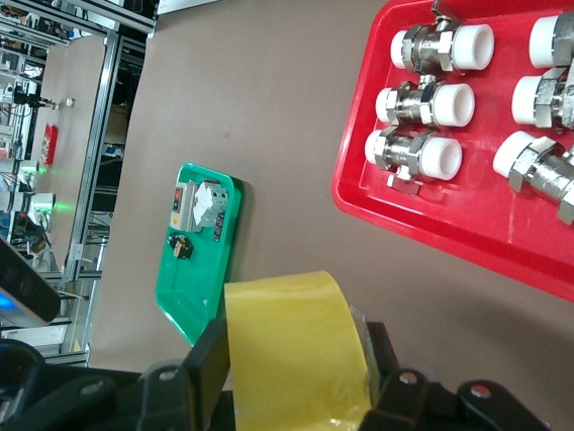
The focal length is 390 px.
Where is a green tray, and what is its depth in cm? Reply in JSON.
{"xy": [189, 283], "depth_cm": 83.8}
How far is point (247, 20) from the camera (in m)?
0.787
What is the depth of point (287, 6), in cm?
68.3
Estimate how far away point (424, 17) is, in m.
0.441
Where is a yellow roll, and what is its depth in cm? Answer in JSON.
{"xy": [299, 373], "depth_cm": 13.3}
